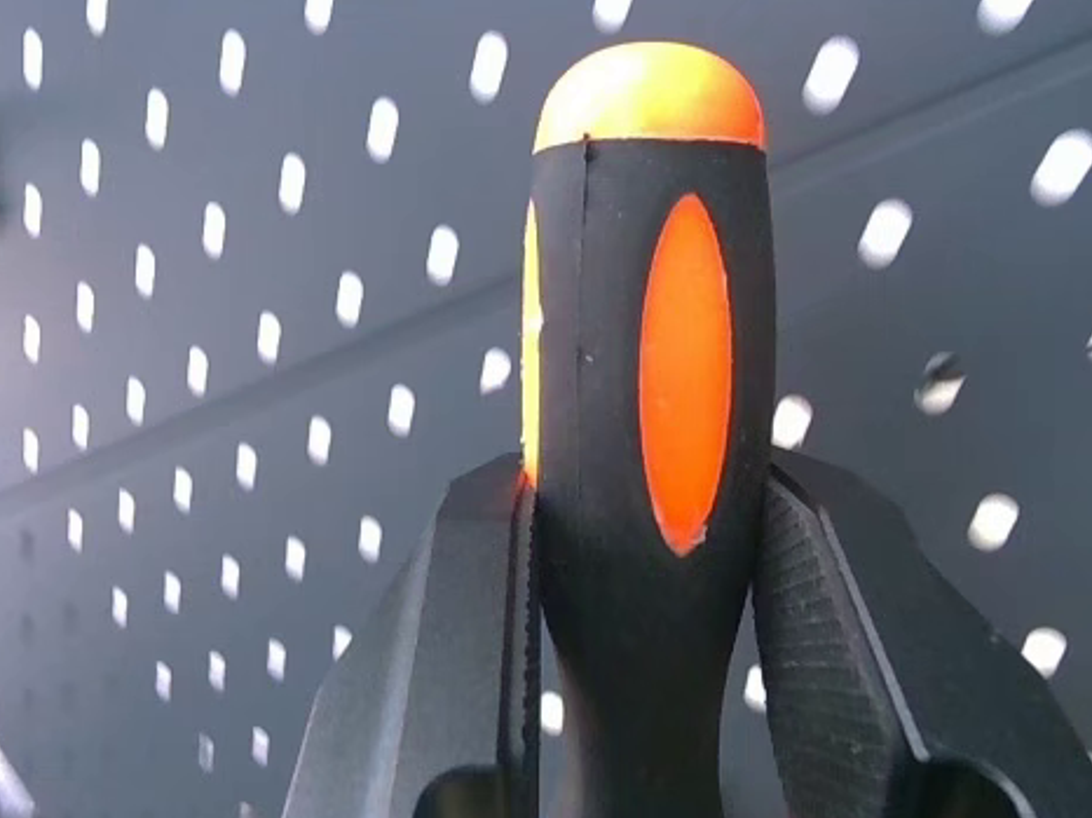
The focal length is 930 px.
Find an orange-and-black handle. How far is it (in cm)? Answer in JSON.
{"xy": [647, 324], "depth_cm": 8.0}
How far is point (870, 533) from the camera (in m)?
0.075
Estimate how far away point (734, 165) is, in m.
0.081
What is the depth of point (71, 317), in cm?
20.5
